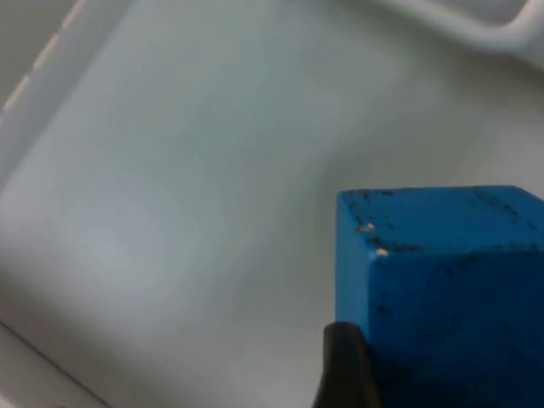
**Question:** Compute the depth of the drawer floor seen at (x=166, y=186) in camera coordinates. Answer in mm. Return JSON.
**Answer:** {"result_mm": 235}

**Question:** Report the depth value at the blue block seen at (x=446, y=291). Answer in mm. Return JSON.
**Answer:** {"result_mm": 104}

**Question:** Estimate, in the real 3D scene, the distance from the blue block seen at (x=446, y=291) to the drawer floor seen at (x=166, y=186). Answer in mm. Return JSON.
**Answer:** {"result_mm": 156}

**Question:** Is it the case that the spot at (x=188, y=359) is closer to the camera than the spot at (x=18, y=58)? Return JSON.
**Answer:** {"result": true}

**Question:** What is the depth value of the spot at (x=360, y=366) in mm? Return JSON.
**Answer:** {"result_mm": 97}

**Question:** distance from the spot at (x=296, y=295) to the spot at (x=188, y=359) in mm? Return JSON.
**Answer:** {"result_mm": 51}

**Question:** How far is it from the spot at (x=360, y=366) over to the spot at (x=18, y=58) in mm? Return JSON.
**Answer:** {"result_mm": 227}

